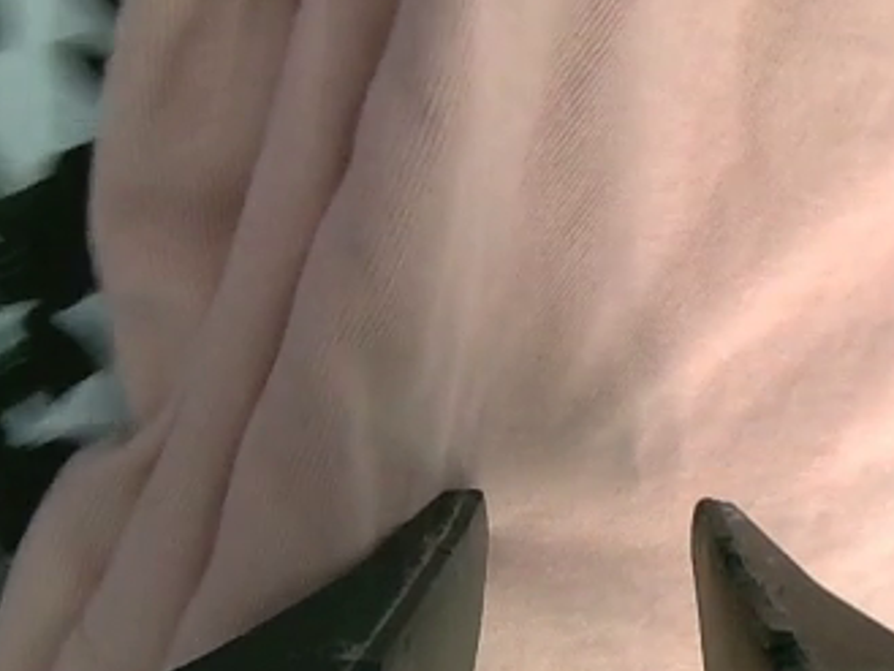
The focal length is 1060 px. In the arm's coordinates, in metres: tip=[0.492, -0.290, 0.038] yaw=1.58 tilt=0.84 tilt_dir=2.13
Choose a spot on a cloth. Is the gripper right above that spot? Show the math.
Cloth: pixel (631, 123)
Going straight down, the gripper lands at: (534, 498)
Offset right in the image ≈ 0.014 m
Offset up in the image ≈ 0.053 m
Image right, in the arm's axes = (cos(yaw), sin(yaw)) = (cos(1.58), sin(1.58)) = (-0.009, 1.000)
Image up, in the arm's axes = (-sin(yaw), cos(yaw)) = (-1.000, -0.009)
Move = offset right * image right + offset up * image up = 0.014 * (-0.009, 1.000) + 0.053 * (-1.000, -0.009) = (-0.053, 0.014) m
New position = tip + move = (0.492, -0.290) + (-0.053, 0.014) = (0.439, -0.276) m
Length of the move = sqrt((-0.053)^2 + 0.014^2) = 0.055 m
Lined up (within 0.02 m)? 0.055 >= 0.02, so no
